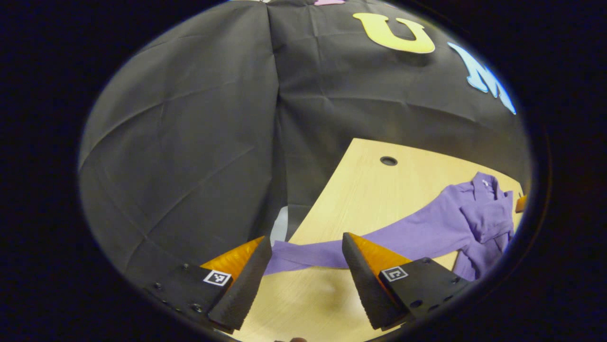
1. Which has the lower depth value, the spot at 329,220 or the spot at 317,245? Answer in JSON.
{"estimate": "spot at 317,245"}
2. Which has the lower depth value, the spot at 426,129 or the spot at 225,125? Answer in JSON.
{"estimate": "spot at 426,129"}
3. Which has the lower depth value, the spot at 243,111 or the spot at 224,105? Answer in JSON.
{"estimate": "spot at 224,105"}
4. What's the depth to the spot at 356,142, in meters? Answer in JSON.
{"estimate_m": 0.606}
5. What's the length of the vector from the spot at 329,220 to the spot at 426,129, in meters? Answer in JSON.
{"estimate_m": 0.565}
